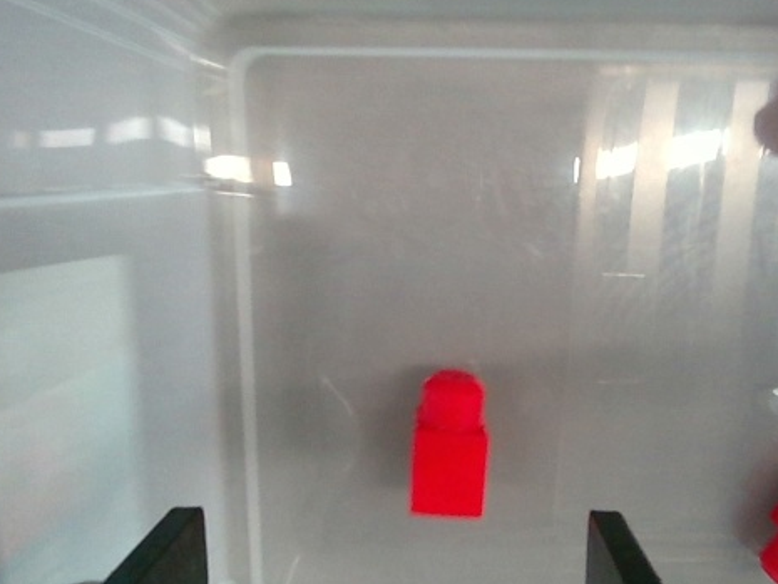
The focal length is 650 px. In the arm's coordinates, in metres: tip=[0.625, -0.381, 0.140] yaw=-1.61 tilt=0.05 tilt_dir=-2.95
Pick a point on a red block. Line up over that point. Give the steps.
Red block: at (452, 437)
Going straight down, the gripper lands at: (411, 396)
Gap right in the image ≈ 0.018 m
Gap up in the image ≈ -0.006 m
Image right, in the arm's axes = (cos(yaw), sin(yaw)) = (cos(-1.61), sin(-1.61)) = (-0.039, -0.999)
Image up, in the arm's axes = (-sin(yaw), cos(yaw)) = (0.999, -0.039)
Move = gap right × image right + gap up × image up = 0.018 × (-0.039, -0.999) + (-0.006) × (0.999, -0.039) = (-0.007, -0.018) m
New position = tip + move = (0.625, -0.381) + (-0.007, -0.018) = (0.618, -0.399) m
Length of the move = √((-0.007)² + (-0.018)²) = 0.019 m
Lined up before the move (within 0.02 m)? 0.019 < 0.02, so yes
